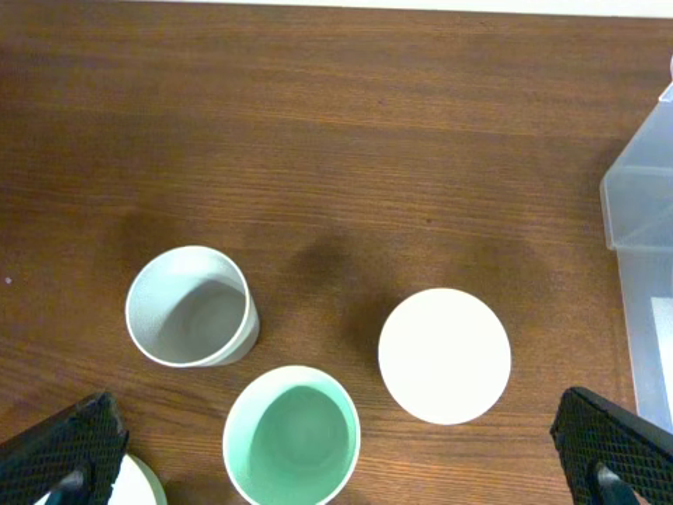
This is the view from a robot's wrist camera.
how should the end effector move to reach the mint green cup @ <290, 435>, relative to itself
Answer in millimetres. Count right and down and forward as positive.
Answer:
[-37, 191, 167]
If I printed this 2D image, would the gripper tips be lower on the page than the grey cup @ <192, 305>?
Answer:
Yes.
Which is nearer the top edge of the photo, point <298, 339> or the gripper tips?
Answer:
Point <298, 339>.
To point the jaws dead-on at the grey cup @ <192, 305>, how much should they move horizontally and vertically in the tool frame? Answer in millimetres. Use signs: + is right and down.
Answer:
[-118, 121]
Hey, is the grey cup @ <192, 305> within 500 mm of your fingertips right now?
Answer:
Yes.
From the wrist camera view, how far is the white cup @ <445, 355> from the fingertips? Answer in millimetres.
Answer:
182
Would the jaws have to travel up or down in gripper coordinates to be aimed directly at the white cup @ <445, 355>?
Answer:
down
